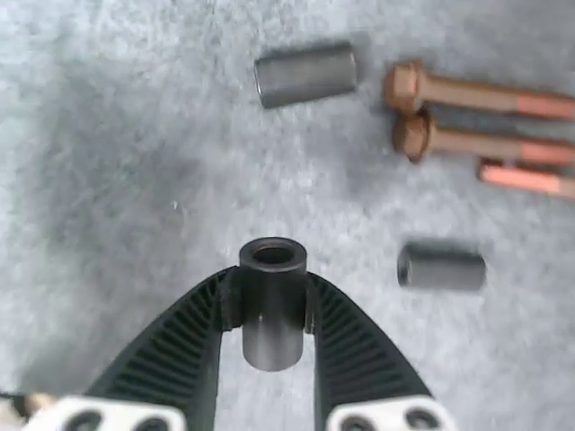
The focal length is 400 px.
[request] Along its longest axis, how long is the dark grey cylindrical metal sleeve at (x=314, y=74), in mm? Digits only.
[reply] 34
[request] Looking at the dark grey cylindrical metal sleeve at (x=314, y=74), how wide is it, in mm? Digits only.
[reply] 16
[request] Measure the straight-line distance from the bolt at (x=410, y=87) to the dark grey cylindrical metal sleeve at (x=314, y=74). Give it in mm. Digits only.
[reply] 33
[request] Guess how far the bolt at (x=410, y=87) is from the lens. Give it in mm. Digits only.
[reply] 139
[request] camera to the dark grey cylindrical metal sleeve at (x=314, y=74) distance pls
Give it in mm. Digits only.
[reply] 138
